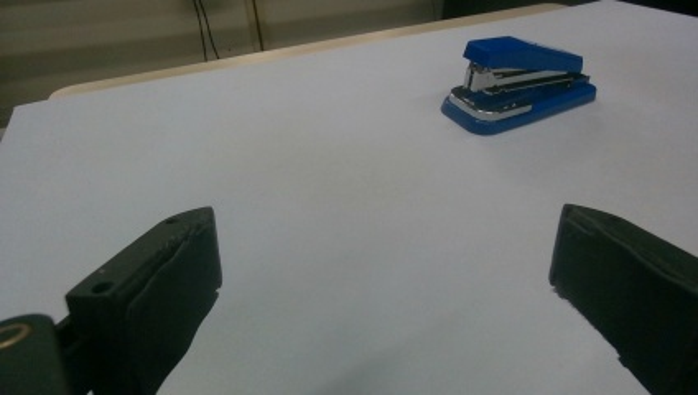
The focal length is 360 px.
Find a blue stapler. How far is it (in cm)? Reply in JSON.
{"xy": [527, 83], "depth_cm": 28.2}
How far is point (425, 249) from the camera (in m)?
0.19
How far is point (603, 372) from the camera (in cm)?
13.9
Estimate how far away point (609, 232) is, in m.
0.07
